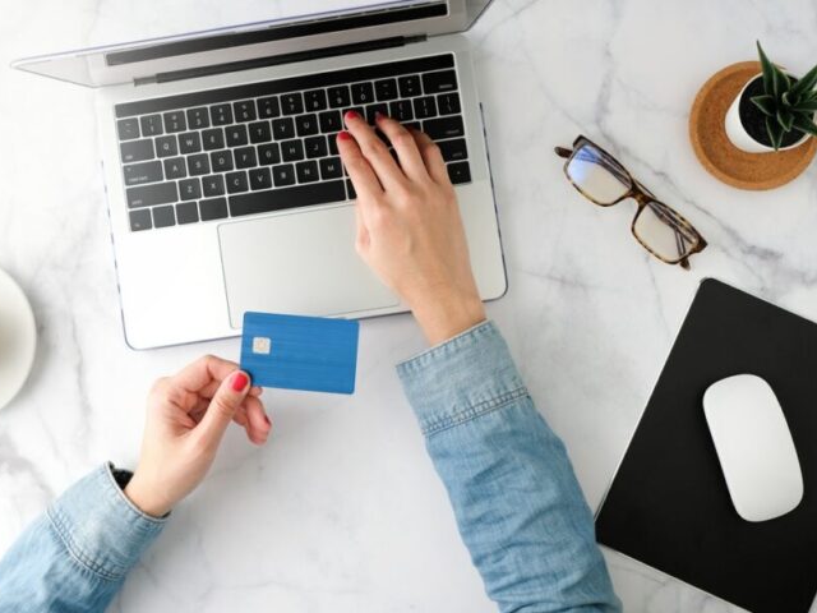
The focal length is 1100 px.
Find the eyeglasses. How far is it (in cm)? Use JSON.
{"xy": [623, 187], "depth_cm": 86.0}
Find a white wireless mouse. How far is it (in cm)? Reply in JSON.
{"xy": [753, 447], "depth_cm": 83.2}
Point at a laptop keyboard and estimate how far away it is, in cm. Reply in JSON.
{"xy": [273, 141], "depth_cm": 85.5}
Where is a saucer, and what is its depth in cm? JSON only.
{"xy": [1, 349], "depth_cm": 88.2}
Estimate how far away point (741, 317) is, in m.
0.86
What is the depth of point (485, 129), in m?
0.88
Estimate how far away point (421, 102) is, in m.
0.85
